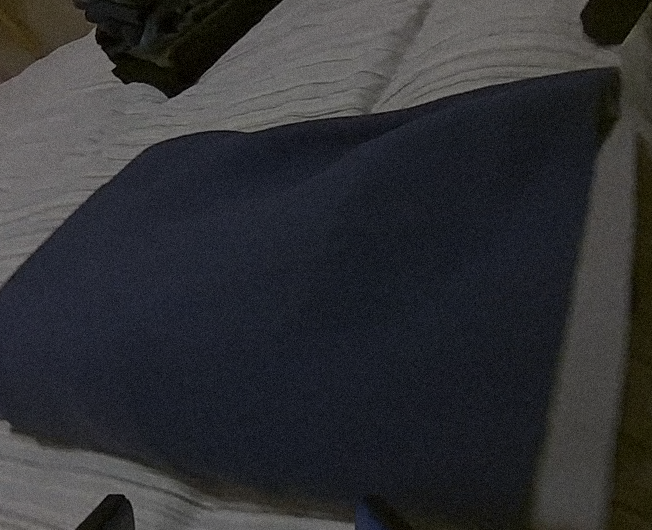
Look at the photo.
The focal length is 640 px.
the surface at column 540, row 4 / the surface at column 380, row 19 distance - 151 mm
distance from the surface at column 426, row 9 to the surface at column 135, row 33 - 397 mm
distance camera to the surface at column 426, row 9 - 515 mm
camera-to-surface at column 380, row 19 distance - 529 mm
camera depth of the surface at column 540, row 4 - 424 mm
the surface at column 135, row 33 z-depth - 747 mm
